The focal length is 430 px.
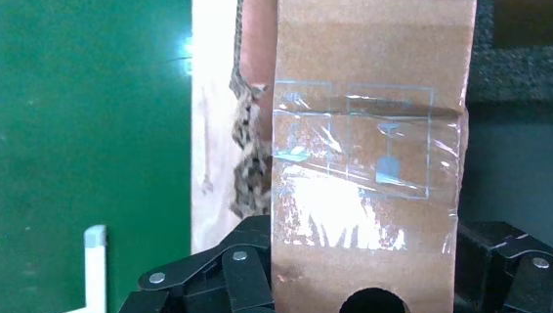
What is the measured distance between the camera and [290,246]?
124 mm

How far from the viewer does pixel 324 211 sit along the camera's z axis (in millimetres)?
122

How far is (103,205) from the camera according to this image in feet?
1.63

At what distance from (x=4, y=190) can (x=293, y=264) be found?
21.63 inches

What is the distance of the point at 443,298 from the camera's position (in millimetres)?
114

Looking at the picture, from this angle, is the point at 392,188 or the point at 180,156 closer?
the point at 392,188

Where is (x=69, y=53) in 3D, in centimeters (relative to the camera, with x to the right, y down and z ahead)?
(-22.9, -11.5, 52.1)

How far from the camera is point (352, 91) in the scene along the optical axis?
12.1 cm

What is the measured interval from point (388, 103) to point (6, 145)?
0.56 m

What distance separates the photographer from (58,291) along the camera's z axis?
521 mm

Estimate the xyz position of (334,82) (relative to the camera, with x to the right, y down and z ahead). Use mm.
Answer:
(17, -21, 122)

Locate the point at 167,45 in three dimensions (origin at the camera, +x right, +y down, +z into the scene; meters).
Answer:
(-0.111, -0.114, 0.471)

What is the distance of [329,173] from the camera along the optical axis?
122 mm

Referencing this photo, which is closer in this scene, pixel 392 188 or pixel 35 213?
pixel 392 188

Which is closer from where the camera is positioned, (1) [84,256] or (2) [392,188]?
(2) [392,188]

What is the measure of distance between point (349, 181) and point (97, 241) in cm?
44.1

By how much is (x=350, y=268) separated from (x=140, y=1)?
1.460 feet

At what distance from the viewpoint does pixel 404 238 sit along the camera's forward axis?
0.383 feet

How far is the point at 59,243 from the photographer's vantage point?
20.57 inches

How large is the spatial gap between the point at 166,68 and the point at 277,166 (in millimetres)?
374

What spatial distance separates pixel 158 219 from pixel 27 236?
0.620ft
